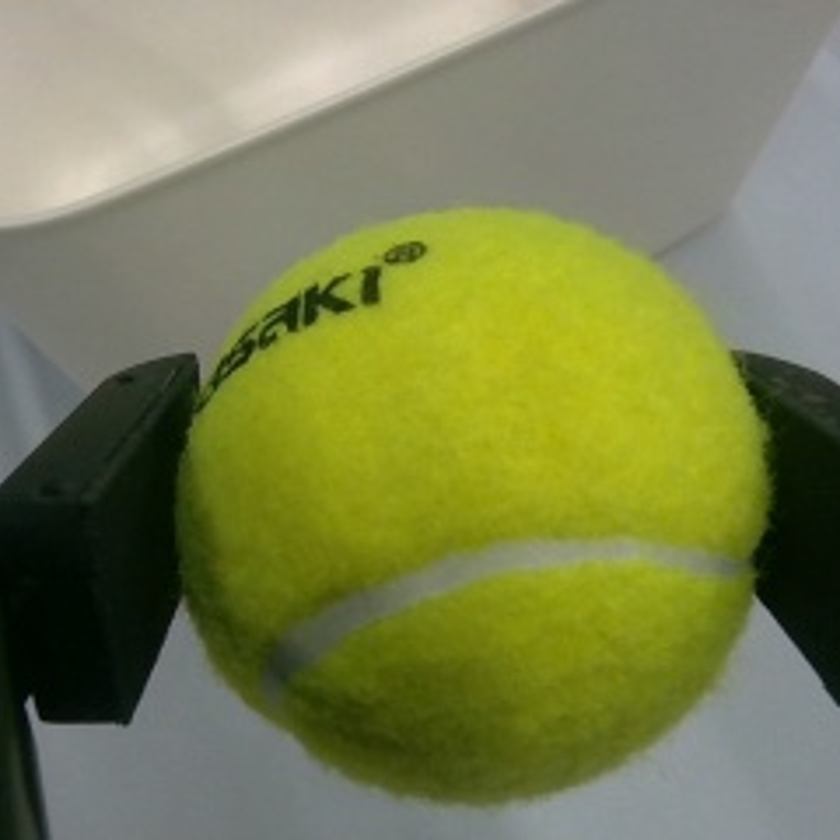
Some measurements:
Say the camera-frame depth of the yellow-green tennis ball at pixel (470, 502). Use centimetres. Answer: about 6.7 centimetres
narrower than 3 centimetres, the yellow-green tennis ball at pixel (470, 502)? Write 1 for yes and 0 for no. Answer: 0
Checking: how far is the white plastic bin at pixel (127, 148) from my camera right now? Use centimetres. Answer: about 31.6 centimetres
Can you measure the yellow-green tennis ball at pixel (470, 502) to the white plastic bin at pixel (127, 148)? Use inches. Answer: about 11.8 inches
